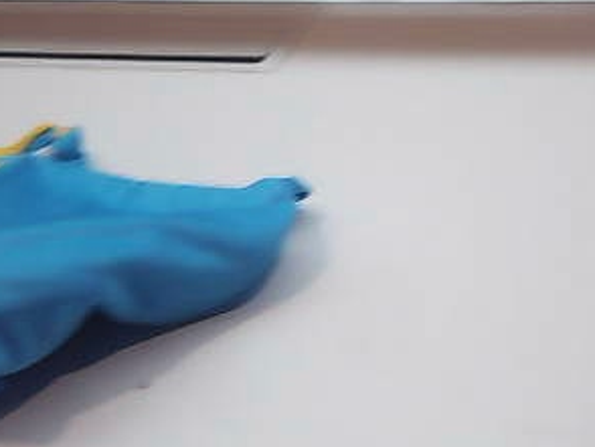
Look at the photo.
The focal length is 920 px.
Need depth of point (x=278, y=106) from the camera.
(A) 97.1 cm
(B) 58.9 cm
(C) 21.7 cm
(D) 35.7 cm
(B) 58.9 cm

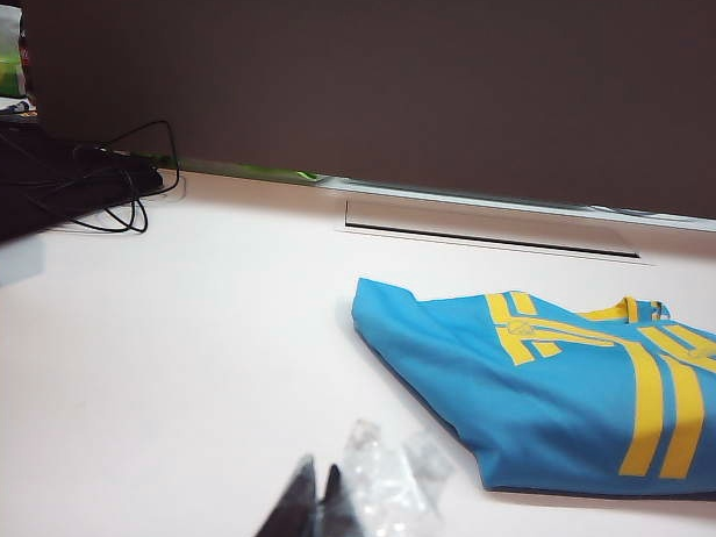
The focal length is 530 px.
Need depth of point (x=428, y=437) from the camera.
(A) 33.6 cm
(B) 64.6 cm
(A) 33.6 cm

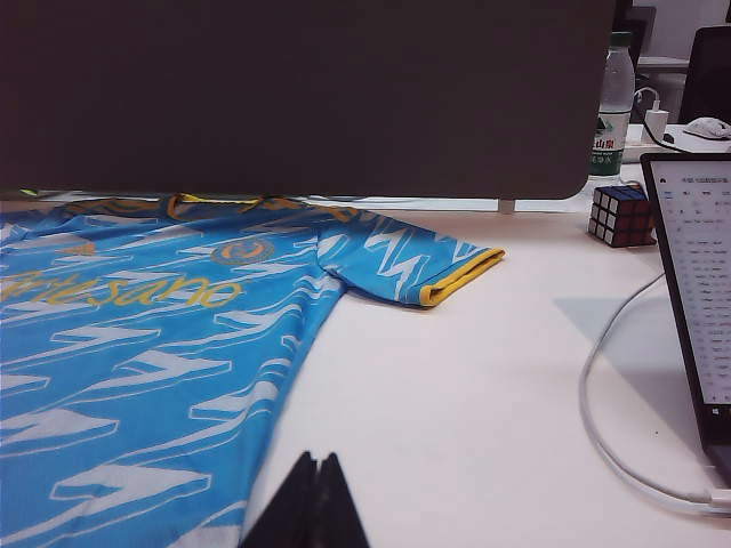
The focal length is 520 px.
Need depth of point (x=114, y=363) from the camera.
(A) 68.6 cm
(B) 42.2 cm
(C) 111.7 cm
(B) 42.2 cm

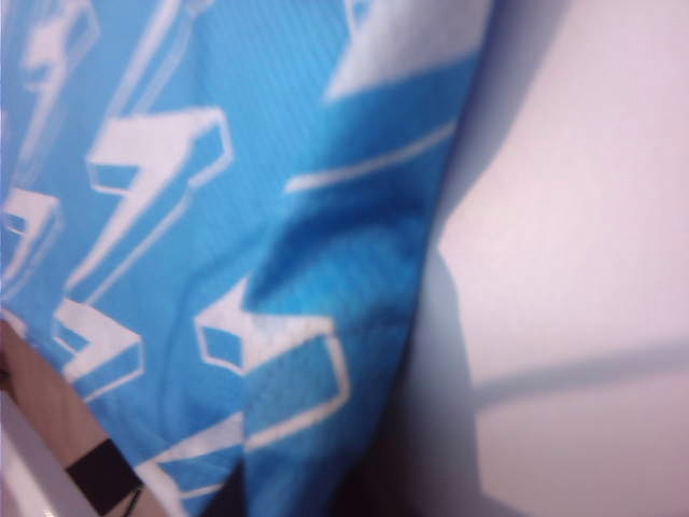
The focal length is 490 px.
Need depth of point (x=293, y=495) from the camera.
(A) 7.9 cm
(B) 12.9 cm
(A) 7.9 cm

